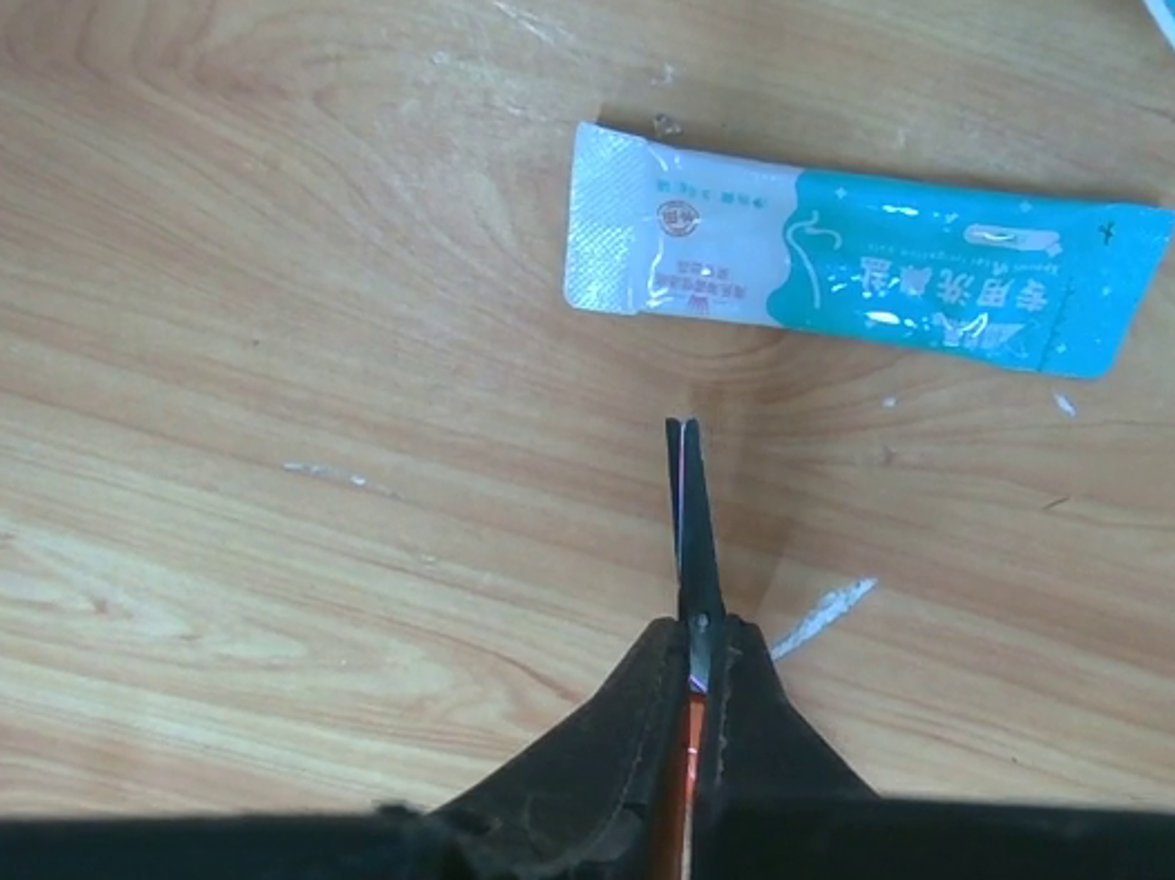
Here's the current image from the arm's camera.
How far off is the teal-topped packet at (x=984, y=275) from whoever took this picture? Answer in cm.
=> Roughly 12.3 centimeters.
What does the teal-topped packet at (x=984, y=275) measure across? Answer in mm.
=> Roughly 20 millimeters.
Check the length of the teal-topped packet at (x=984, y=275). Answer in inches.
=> Roughly 3.0 inches.
